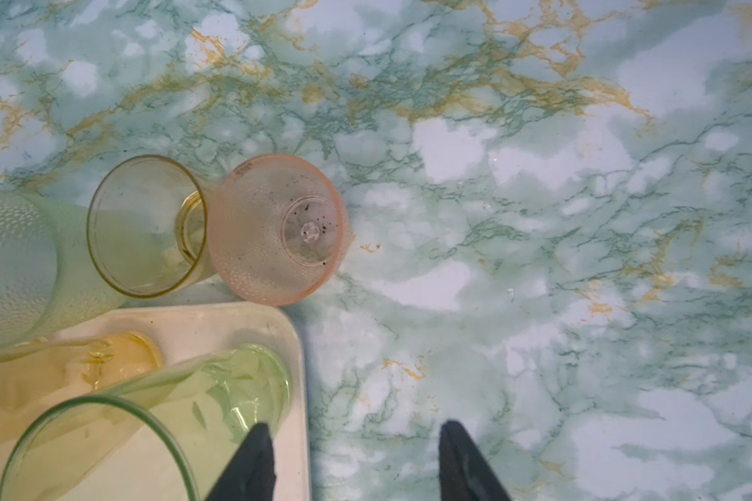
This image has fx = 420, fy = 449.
Prompt: How far are the gripper fingertips from the tray at (192,330) (m)? No need to be exact.
Response: 0.24 m

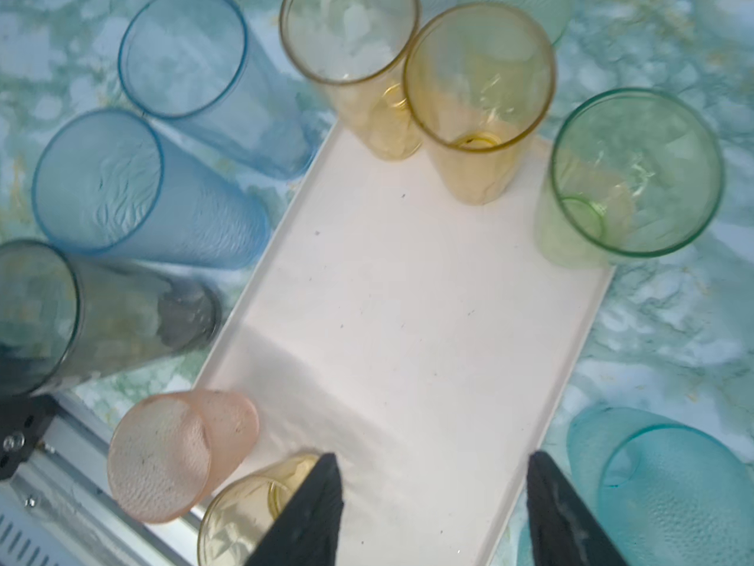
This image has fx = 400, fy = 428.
Prompt: How far are the gripper fingertips from the tall blue tumbler at (229,113) (m)? No need to be exact.
Response: 0.24 m

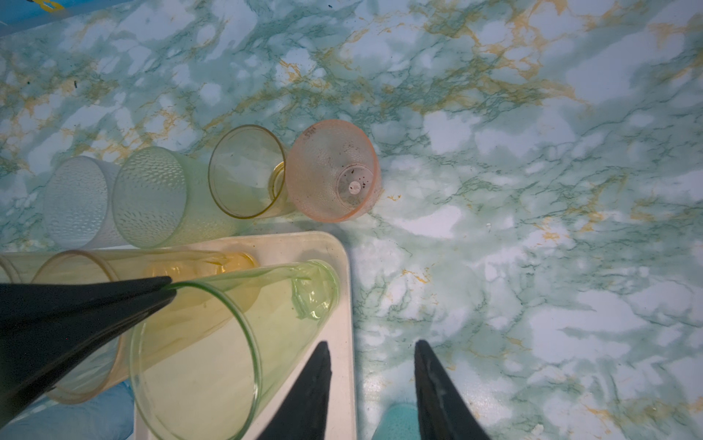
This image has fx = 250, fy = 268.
Prompt: How far are the gripper fingertips from the tray at (298,246) (m)? No need to be exact.
Response: 0.19 m

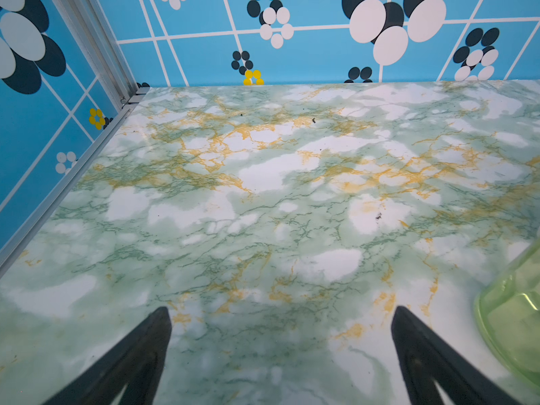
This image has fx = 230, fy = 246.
Prompt: How far are the gripper fingertips from the dimpled pale green tumbler at (532,309) (m)? No need to be exact.
Response: 0.15 m

